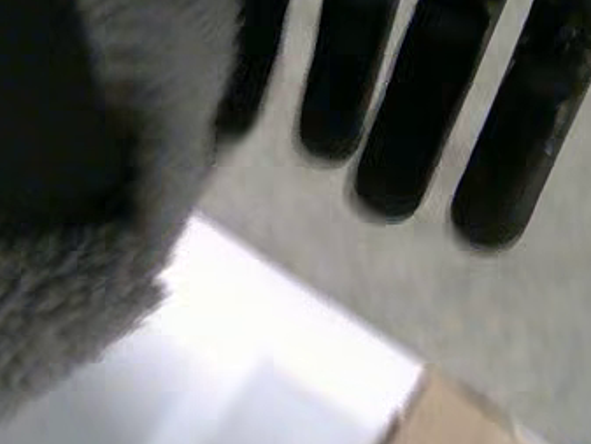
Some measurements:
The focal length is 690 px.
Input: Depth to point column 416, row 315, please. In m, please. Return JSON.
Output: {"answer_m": 0.620}
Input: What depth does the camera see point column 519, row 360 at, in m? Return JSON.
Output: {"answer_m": 0.614}
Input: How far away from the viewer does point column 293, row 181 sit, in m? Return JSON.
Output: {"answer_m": 0.611}
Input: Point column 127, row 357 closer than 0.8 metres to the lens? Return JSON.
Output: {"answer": true}
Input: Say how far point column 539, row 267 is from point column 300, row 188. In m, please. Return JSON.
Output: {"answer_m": 0.214}
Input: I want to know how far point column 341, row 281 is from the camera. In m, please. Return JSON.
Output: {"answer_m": 0.623}
